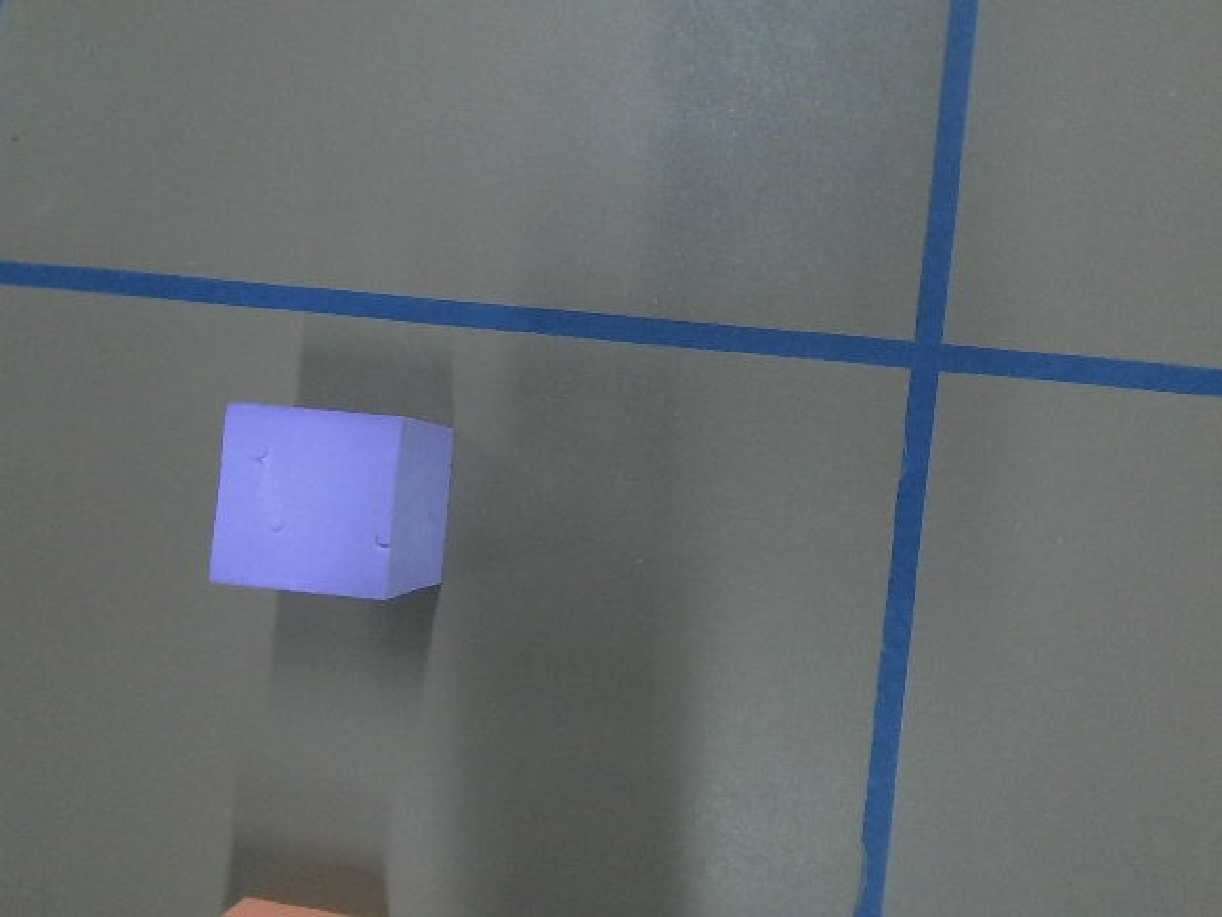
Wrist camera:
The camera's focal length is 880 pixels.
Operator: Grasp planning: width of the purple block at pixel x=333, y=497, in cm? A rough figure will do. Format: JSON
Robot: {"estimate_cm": 8}
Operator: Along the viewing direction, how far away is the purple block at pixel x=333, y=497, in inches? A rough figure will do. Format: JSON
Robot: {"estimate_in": 11}
